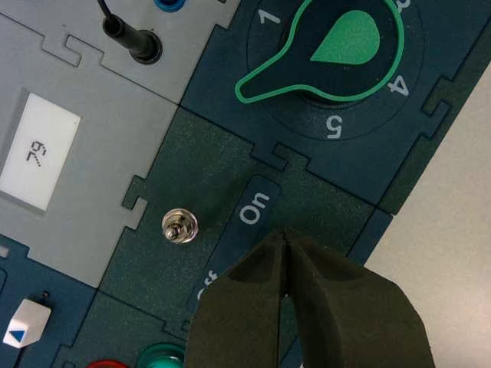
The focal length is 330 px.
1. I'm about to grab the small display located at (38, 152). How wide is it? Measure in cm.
Width-wise, the small display located at (38, 152) comes in at 2.6 centimeters.
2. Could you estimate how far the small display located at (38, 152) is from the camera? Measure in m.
Along the camera's viewing axis, the small display located at (38, 152) is 0.152 meters out.
